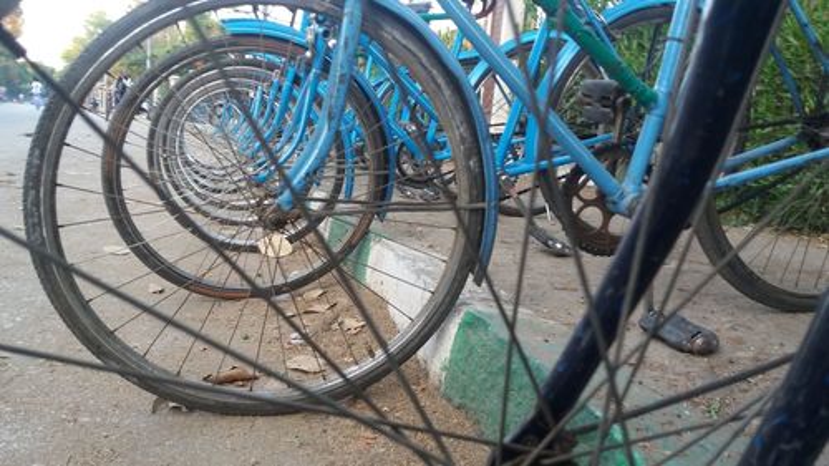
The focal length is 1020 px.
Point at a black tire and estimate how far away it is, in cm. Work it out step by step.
Location: (221, 169)
Edge pixels: (111, 126), (370, 223)
Span in pixels = √((370 - 111)² + (223 - 126)²) = 277 px
Real span ≈ 61.6 cm
Distance from the camera = focal length × real span / span in pixels = 1020 × 61.6 / 277 = 226.8 cm
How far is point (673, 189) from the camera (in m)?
1.136
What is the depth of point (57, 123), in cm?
175.0
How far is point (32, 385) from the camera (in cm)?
199.0
